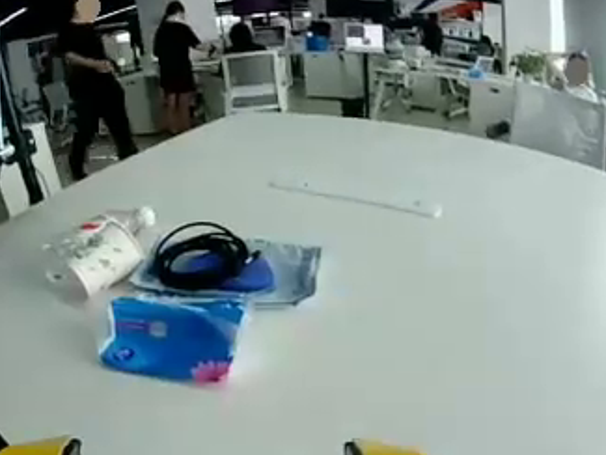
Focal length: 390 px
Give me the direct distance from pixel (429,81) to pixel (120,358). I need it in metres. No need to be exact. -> 5.14m
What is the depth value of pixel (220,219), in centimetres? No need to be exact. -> 59cm
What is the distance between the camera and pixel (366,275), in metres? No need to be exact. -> 0.46m
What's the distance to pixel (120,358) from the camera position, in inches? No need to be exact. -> 13in
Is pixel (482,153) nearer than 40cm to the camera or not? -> no
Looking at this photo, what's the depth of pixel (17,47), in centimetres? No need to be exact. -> 416cm
